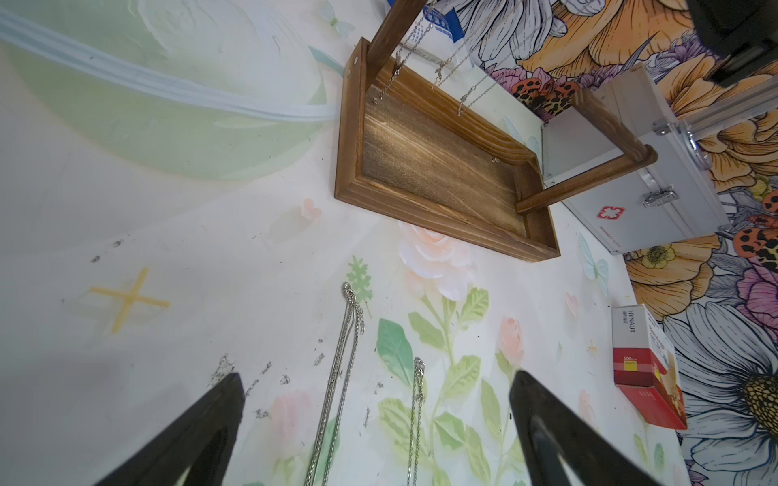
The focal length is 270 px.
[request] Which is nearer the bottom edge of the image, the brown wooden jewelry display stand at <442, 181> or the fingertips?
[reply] The fingertips are closer to the bottom edge than the brown wooden jewelry display stand at <442, 181>.
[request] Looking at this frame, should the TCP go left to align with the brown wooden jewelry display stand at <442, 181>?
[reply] no
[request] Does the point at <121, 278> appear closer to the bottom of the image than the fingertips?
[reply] No.
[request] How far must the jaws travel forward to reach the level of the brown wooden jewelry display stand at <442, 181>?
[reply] Around 24.9 cm to go.
